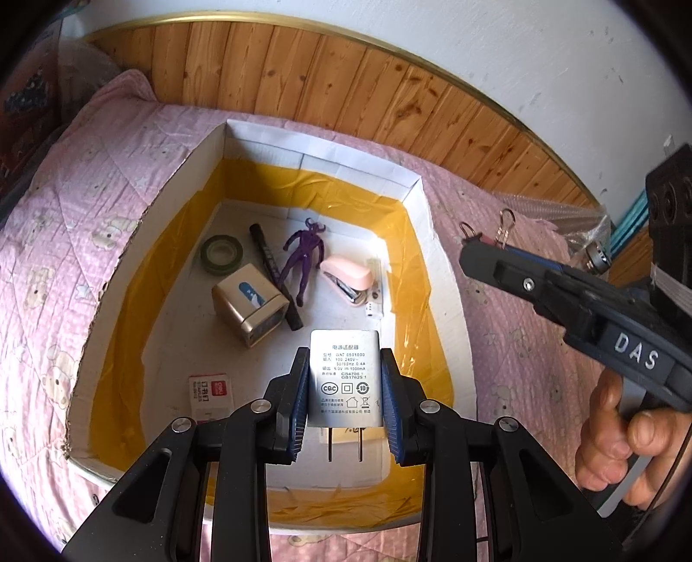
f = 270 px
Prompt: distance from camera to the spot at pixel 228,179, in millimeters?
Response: The camera is 274 millimeters from the spot at pixel 228,179.

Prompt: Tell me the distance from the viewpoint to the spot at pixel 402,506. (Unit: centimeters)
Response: 11.7 centimeters from the camera.

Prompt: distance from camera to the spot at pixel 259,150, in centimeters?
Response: The depth is 24.4 centimeters.

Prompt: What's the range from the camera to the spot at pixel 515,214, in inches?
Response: Roughly 25.3 inches from the viewpoint.

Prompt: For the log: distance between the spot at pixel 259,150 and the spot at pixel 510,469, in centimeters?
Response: About 30.3 centimeters, straight-line.

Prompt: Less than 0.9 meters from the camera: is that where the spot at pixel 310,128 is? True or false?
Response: True

